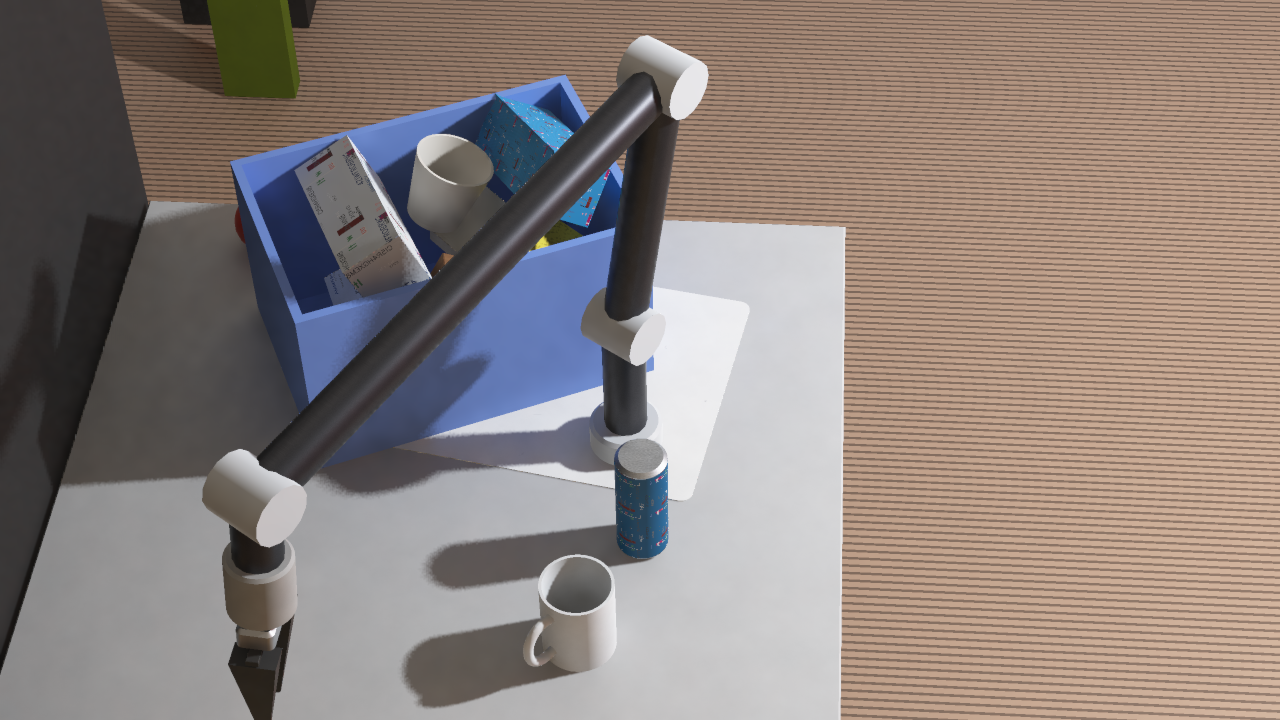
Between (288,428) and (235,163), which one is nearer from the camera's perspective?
(288,428)

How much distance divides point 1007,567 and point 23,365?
1.44 meters

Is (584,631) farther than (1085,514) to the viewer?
No

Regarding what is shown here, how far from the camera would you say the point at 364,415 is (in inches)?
76.30

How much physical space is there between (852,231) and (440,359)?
53.73 inches

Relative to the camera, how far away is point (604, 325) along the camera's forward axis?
2282mm

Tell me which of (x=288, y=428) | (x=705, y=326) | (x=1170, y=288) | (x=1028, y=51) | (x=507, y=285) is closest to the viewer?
(x=288, y=428)

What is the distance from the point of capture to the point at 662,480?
2.25 meters

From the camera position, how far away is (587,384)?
2.48m

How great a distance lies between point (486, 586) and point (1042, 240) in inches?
61.36

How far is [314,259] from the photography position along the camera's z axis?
2.55 m

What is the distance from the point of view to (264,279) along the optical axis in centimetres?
242.0

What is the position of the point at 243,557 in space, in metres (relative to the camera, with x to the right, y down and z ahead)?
(-0.334, 0.167, 1.920)

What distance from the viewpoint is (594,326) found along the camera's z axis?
228.8 centimetres

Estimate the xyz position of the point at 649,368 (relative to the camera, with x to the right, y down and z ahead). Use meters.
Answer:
(0.010, 0.009, 2.500)

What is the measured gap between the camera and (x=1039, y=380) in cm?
337.6

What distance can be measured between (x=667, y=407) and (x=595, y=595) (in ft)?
0.96
